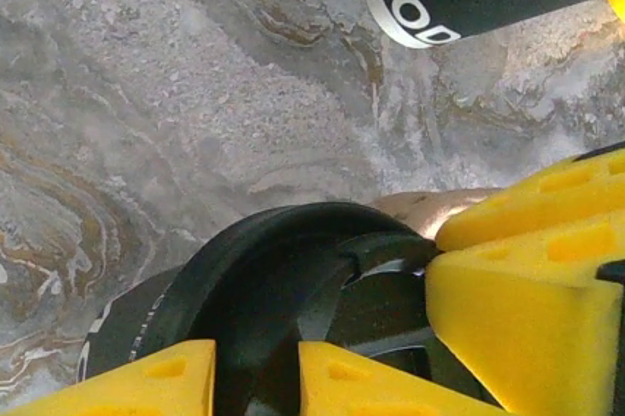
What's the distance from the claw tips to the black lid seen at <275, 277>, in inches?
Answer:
0.7 inches
